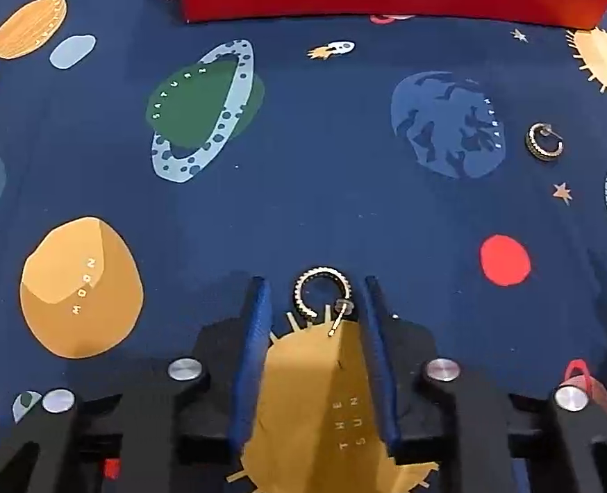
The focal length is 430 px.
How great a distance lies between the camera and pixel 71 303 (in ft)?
0.411

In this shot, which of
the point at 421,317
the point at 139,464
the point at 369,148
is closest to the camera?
the point at 139,464

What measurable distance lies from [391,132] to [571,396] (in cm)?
11.8

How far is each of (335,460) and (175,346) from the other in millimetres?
58

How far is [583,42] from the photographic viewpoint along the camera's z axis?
188 mm

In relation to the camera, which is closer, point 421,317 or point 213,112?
point 421,317

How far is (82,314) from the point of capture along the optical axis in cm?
12.4

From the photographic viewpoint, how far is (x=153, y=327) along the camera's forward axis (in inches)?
4.92

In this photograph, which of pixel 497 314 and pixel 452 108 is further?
pixel 452 108

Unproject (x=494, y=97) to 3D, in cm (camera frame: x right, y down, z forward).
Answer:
(8.5, -6.3, 16.7)

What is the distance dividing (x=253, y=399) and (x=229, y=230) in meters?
0.065

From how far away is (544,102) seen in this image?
168mm

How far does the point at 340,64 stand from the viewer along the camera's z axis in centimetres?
16.9

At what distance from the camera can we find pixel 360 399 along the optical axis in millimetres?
120

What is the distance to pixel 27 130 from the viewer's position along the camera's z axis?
15.0cm

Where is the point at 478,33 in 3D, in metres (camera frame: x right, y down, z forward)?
(0.089, -0.104, 0.182)

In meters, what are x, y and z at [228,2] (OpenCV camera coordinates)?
(-0.035, -0.107, 0.166)

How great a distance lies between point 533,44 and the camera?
7.18 inches

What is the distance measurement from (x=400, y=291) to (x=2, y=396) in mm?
137

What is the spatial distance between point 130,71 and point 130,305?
103 mm

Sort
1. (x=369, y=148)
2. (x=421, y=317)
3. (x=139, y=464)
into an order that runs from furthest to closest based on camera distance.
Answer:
(x=369, y=148) > (x=421, y=317) > (x=139, y=464)

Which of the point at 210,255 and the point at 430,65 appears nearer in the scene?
the point at 210,255

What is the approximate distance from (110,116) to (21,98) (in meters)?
0.054
